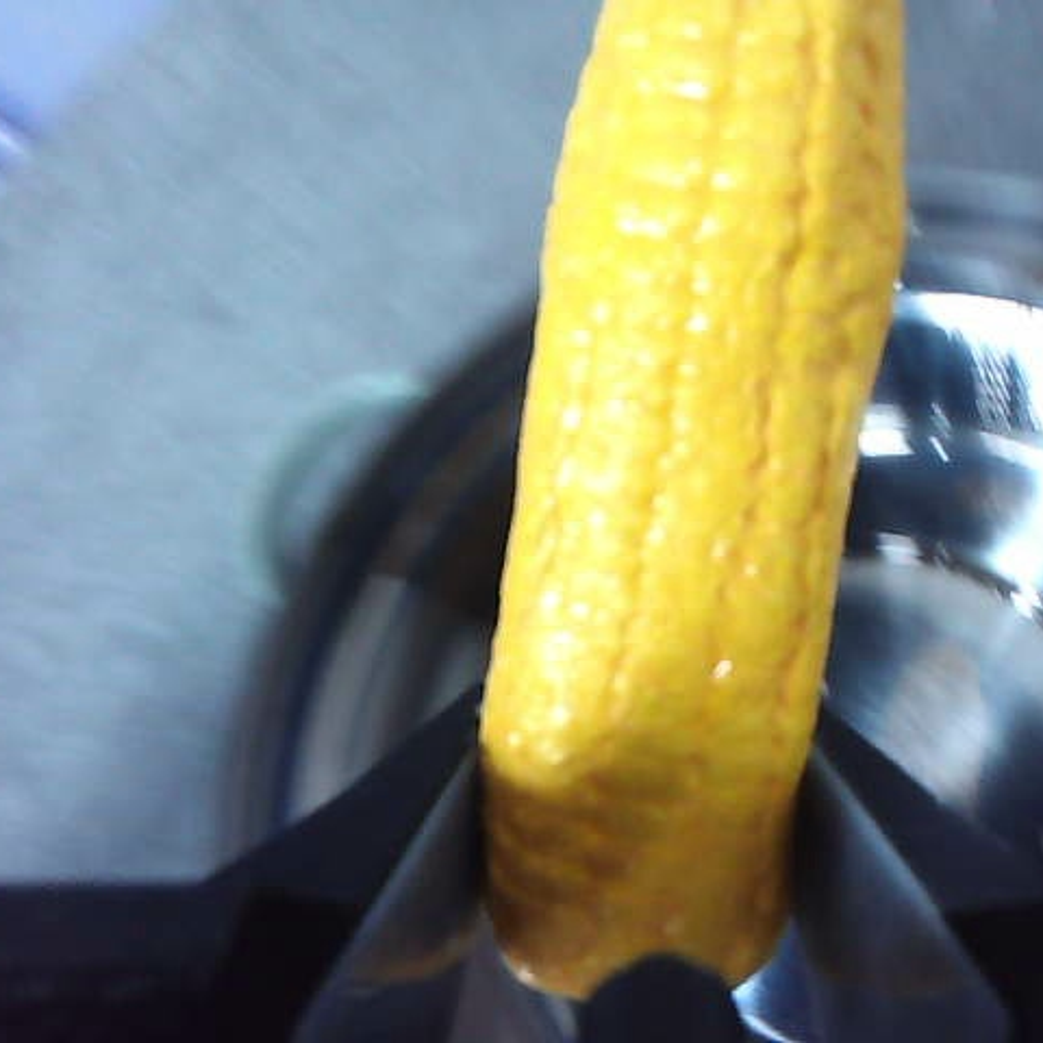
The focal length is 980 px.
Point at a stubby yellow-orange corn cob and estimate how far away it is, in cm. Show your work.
Location: (726, 227)
Opposite edges: (520, 468), (843, 511)
Apparent span = √((843 − 520)² + (511 − 468)²) = 326 px
Actual span ≈ 3.3 cm
Depth = focal length × actual span / apparent span = 980 × 3.3 / 326 = 9.9 cm
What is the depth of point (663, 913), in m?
0.10
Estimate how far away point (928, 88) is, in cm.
36.5
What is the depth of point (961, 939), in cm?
5.6
